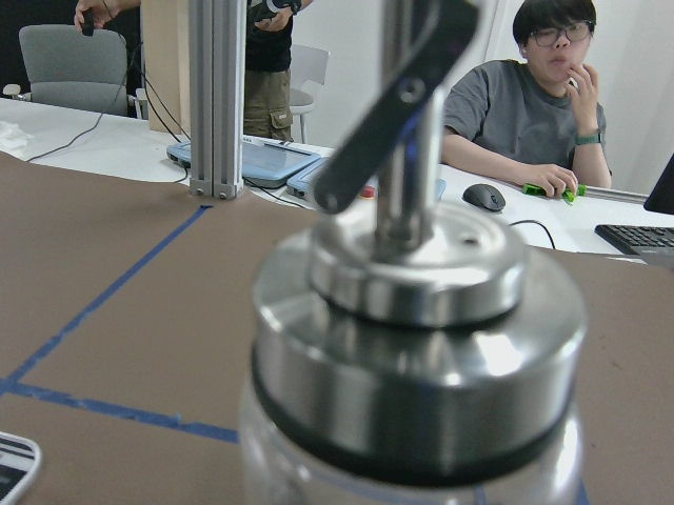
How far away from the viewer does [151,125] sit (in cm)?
132.1

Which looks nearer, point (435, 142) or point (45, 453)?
point (435, 142)

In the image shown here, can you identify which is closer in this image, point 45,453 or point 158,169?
point 45,453

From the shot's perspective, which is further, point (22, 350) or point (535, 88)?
point (535, 88)

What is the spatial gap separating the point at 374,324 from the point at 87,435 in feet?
0.830

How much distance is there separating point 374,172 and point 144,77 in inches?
52.51

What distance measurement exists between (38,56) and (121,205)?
208.8cm

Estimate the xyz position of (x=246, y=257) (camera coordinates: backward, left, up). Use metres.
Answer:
(-0.541, 0.101, -0.007)

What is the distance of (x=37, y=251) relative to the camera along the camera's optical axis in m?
0.506

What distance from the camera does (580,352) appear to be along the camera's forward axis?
44.9cm

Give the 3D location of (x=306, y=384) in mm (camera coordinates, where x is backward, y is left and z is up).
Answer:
(-153, 10, -42)

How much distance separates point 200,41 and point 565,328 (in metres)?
0.542

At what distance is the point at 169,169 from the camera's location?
1.068 metres

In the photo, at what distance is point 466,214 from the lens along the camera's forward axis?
0.618ft

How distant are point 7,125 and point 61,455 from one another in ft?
3.546

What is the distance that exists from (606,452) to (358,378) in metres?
0.294

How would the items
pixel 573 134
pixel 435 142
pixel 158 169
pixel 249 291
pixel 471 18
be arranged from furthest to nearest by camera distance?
pixel 573 134
pixel 158 169
pixel 249 291
pixel 435 142
pixel 471 18

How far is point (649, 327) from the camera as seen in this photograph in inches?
19.69

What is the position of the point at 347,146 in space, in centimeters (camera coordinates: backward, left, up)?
(-13.8, -0.2, 2.9)

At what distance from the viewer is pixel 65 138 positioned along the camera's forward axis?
1.187 metres

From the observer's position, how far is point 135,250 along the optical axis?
0.529 m

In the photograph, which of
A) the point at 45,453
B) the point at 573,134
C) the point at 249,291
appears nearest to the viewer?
the point at 45,453

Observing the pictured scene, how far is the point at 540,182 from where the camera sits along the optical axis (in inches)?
44.94
